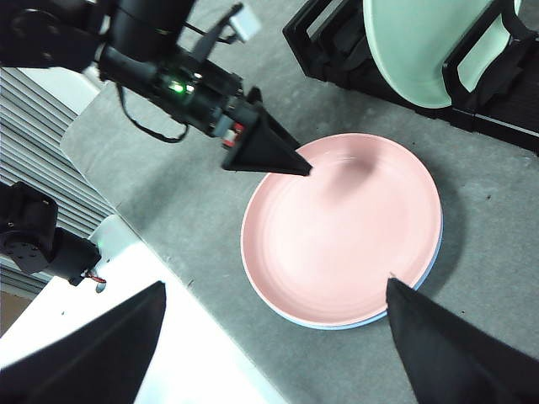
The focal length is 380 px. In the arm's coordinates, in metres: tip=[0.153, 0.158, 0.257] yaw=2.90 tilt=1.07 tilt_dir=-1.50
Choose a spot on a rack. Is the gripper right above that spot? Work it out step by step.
Rack: at (328, 38)
Going straight down, the gripper lands at: (424, 398)
Offset right in the image ~ -0.016 m
Offset up in the image ~ 0.384 m
Image right, in the arm's axes = (cos(yaw), sin(yaw)) = (cos(2.90), sin(2.90)) = (-0.971, 0.239)
Image up, in the arm's axes = (-sin(yaw), cos(yaw)) = (-0.239, -0.971)
Move = offset right * image right + offset up * image up = -0.016 * (-0.971, 0.239) + 0.384 * (-0.239, -0.971) = (-0.076, -0.377) m
Goal = tip + move = (0.153, 0.158) + (-0.076, -0.377) = (0.077, -0.219) m
Distance to move = sqrt((-0.076)**2 + (-0.377)**2) = 0.385 m
Lined up (within 0.02 m)? 0.385 >= 0.02, so no
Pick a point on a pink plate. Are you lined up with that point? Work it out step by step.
Pink plate: at (345, 236)
Going straight down, the gripper lands at: (424, 398)
Offset right in the image ~ -0.042 m
Offset up in the image ~ 0.146 m
Image right, in the arm's axes = (cos(yaw), sin(yaw)) = (cos(2.90), sin(2.90)) = (-0.971, 0.239)
Image up, in the arm's axes = (-sin(yaw), cos(yaw)) = (-0.239, -0.971)
Move = offset right * image right + offset up * image up = -0.042 * (-0.971, 0.239) + 0.146 * (-0.239, -0.971) = (0.006, -0.152) m
Goal = tip + move = (0.153, 0.158) + (0.006, -0.152) = (0.159, 0.006) m
Distance to move = sqrt(0.006**2 + (-0.152)**2) = 0.152 m
Lined up (within 0.02 m)? 0.152 >= 0.02, so no
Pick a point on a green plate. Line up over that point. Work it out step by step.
Green plate: at (421, 43)
Going straight down, the gripper lands at: (424, 398)
Offset right in the image ~ 0.075 m
Offset up in the image ~ 0.288 m
Image right, in the arm's axes = (cos(yaw), sin(yaw)) = (cos(2.90), sin(2.90)) = (-0.971, 0.239)
Image up, in the arm's axes = (-sin(yaw), cos(yaw)) = (-0.239, -0.971)
Move = offset right * image right + offset up * image up = 0.075 * (-0.971, 0.239) + 0.288 * (-0.239, -0.971) = (-0.142, -0.262) m
Goal = tip + move = (0.153, 0.158) + (-0.142, -0.262) = (0.011, -0.104) m
Distance to move = sqrt((-0.142)**2 + (-0.262)**2) = 0.298 m
Already lined up (within 0.02 m)? 0.298 >= 0.02, so no
